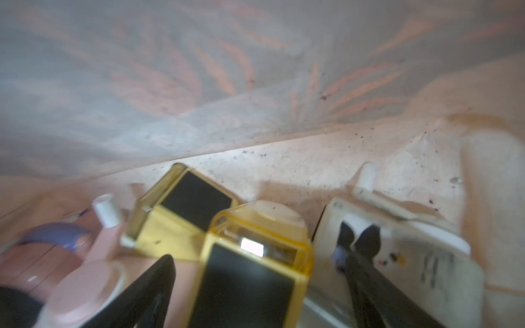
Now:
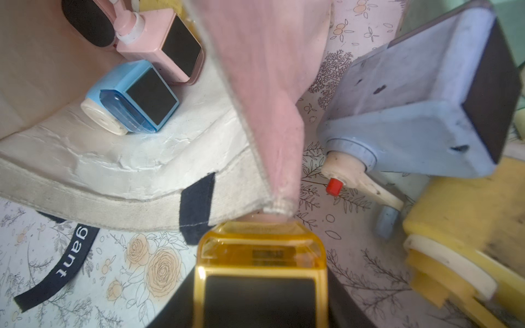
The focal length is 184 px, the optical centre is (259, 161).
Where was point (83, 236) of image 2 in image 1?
out of view
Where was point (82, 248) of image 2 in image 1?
out of view
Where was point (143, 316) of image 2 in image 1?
out of view
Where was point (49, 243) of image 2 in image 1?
out of view
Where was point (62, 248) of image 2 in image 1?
out of view
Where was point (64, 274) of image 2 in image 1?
out of view
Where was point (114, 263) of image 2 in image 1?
out of view
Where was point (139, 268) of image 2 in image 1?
out of view
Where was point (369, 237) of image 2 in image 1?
out of view
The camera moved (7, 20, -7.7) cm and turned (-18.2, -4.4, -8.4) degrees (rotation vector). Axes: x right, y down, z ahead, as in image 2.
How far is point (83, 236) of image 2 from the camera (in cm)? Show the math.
In image 1: out of view, so can't triangulate
Depth ≈ 21.6 cm
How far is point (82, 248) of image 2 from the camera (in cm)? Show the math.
In image 1: out of view, so can't triangulate
Depth ≈ 21.0 cm
